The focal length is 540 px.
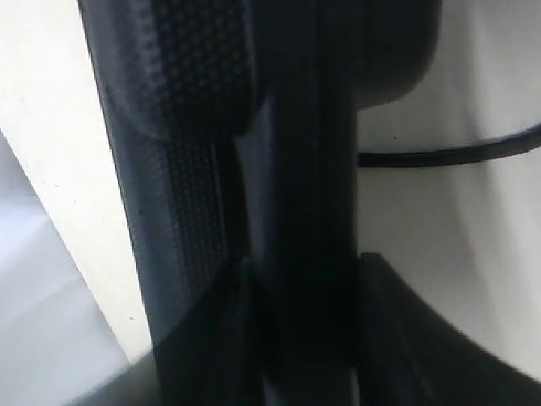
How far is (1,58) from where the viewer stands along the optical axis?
0.401m

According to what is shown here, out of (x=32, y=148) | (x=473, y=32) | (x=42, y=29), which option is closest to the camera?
(x=473, y=32)

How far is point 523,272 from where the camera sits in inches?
9.92

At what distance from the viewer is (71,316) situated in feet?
1.476

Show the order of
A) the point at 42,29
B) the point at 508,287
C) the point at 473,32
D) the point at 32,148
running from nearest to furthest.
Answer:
the point at 473,32, the point at 508,287, the point at 42,29, the point at 32,148

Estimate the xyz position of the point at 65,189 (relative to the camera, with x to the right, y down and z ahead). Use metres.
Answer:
(-0.157, -0.011, 0.430)

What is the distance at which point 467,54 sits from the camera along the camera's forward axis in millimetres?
220

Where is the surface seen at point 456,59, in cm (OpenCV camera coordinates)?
(7.8, -6.1, 22.4)

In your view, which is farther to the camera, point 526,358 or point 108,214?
point 108,214

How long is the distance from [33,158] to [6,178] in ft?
0.086

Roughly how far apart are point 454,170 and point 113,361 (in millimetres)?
345

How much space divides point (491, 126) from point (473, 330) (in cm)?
11.4

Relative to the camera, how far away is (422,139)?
0.815ft

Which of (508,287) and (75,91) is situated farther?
(75,91)

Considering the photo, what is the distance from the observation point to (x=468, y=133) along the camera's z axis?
23.5 cm

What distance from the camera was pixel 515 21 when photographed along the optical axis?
205mm

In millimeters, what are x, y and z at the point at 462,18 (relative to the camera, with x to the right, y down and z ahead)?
(78, -75, 215)

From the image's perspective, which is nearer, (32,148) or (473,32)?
(473,32)

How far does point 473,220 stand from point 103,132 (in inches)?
9.79

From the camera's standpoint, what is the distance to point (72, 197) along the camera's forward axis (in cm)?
43.0

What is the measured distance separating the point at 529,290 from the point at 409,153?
3.39 inches

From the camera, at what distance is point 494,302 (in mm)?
268

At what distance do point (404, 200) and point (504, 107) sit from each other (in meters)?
0.068
